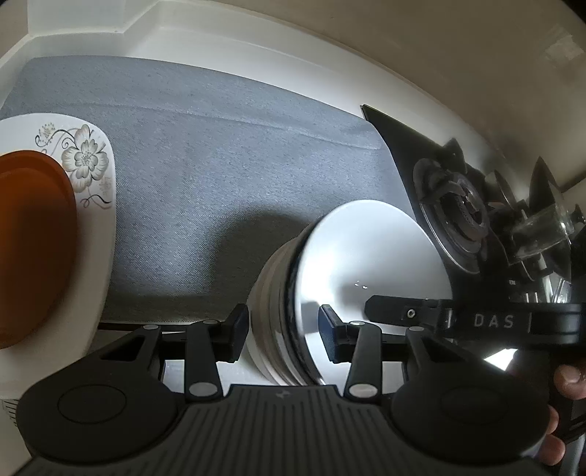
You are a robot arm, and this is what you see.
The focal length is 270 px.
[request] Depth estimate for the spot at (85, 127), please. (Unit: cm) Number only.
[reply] 15.1
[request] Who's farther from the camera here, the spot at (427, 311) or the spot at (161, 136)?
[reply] spot at (161, 136)
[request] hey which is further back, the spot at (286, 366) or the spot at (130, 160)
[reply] spot at (130, 160)
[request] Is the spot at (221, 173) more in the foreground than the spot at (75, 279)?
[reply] no
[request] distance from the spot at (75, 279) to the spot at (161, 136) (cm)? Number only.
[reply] 15.0
